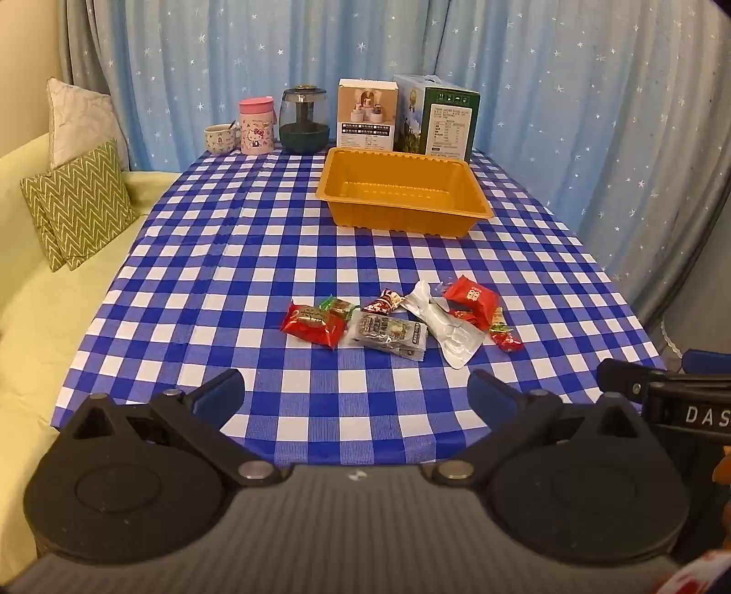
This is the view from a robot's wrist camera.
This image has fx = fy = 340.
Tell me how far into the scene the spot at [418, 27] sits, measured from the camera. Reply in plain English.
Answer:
The spot at [418, 27] sits about 28.3 in away.
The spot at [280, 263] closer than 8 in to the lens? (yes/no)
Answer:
No
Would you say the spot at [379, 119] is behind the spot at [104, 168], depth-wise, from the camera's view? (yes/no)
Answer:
No
